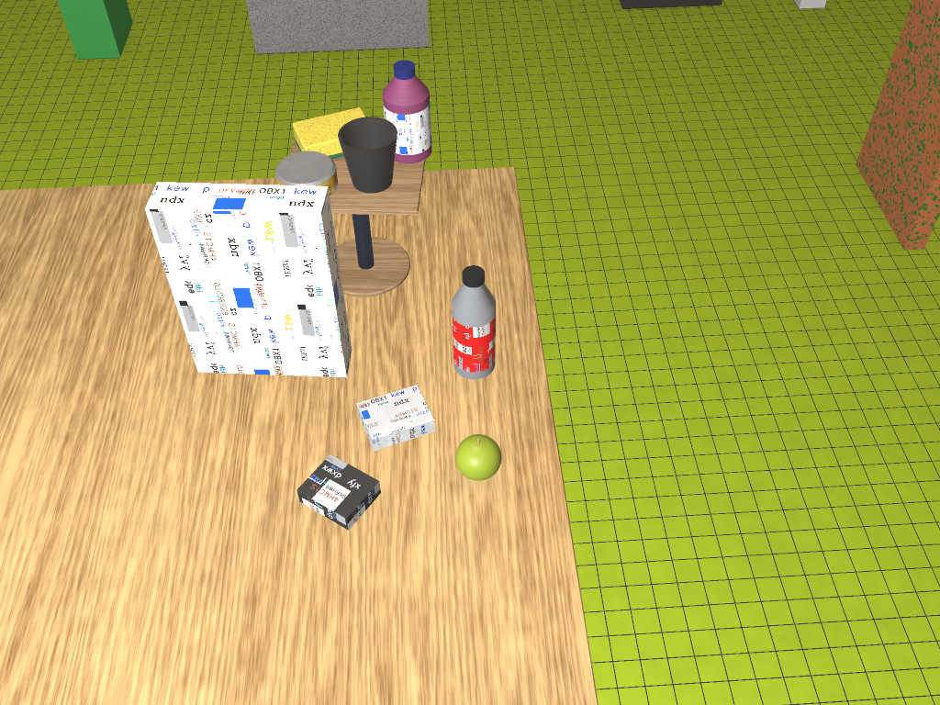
Operator: Of the two, pixel (883, 399) and the box located at (396, 418), which is closest to the camera?
Robot: the box located at (396, 418)
Operator: Of the two, pixel (309, 336) and pixel (607, 165), which is closest to the camera?
Robot: pixel (309, 336)
Operator: Of the two, pixel (157, 269) and pixel (232, 320), which is closest to the camera?
Robot: pixel (232, 320)
Operator: Of the two, pixel (5, 248) and the bottle located at (408, 113), which is closest to the camera?
Robot: the bottle located at (408, 113)
Operator: Range to pixel (379, 441)? In meters, please.
Robot: about 1.28m
Operator: Estimate, in the real 3D scene, the distance from the bottle located at (408, 113) to pixel (379, 441). In meters, please.
Robot: about 0.46m
Operator: Work out how far the box located at (396, 418) is from pixel (232, 320). In meters, please.
Robot: about 0.26m
